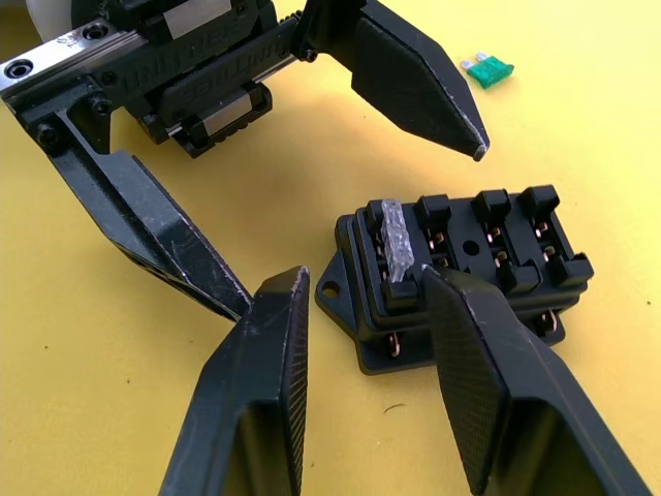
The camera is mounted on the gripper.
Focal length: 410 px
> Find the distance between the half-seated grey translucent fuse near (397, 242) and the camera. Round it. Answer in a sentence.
The distance between the lens and the half-seated grey translucent fuse near (397, 242) is 4 inches.
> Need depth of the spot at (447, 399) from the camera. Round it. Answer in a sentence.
The spot at (447, 399) has a depth from the camera of 3 inches.
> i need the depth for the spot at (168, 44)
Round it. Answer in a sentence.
The camera sees the spot at (168, 44) at a depth of 4 inches.
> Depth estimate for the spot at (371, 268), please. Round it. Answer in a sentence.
The spot at (371, 268) is at a depth of 4 inches.
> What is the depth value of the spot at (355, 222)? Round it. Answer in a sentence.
The depth of the spot at (355, 222) is 5 inches.
